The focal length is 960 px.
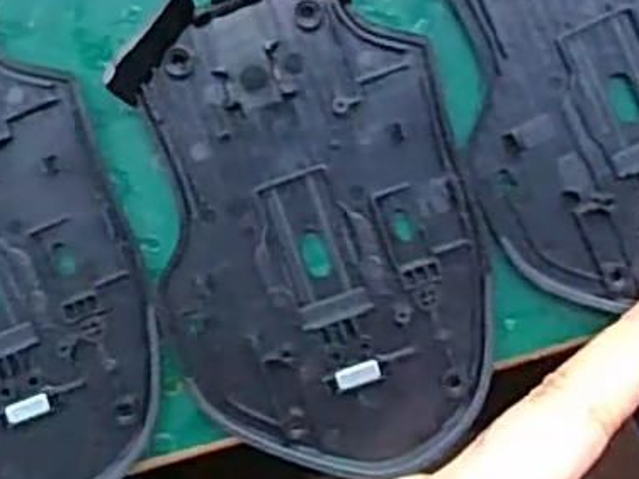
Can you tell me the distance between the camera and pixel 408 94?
21.8cm

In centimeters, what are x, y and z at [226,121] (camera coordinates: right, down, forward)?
(-2.1, -2.7, 21.7)

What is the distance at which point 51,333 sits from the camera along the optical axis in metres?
0.22

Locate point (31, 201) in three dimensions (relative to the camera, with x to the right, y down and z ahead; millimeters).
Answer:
(-66, -9, 218)

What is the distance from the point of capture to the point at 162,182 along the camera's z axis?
0.22 meters

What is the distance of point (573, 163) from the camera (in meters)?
0.22

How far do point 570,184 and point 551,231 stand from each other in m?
0.01

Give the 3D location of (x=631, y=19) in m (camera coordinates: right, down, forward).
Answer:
(0.069, -0.049, 0.217)

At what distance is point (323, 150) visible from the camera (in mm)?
219

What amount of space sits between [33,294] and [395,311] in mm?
84

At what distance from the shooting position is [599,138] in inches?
8.68

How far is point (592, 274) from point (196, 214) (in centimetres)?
9.2

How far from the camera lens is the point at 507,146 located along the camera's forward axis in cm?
22.0

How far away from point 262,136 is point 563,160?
0.224ft

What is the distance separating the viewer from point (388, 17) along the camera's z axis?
0.22m

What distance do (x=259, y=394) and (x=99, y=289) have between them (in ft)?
0.14

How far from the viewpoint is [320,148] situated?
8.62 inches

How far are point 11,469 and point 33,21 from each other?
106 mm
